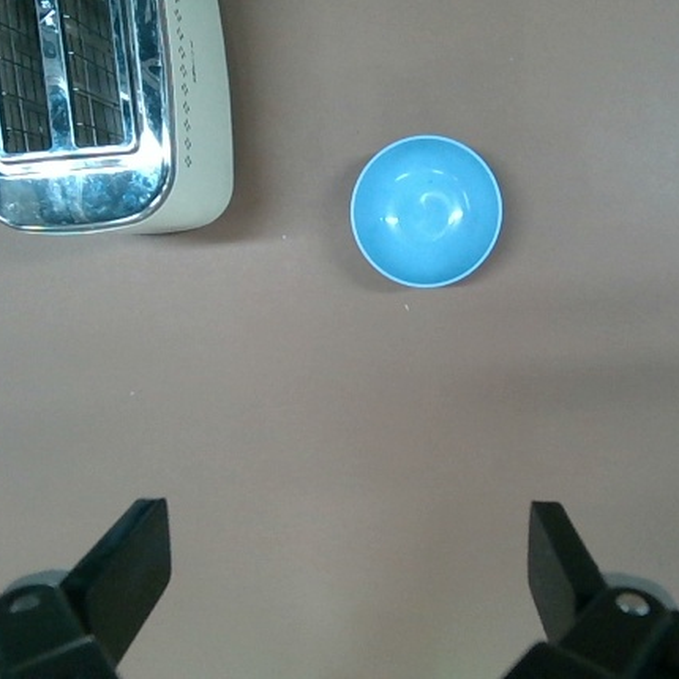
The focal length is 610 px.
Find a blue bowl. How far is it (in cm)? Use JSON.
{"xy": [427, 212], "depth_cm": 58.0}
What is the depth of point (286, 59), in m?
0.59
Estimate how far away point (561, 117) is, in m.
0.58
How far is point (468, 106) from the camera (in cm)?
58.7
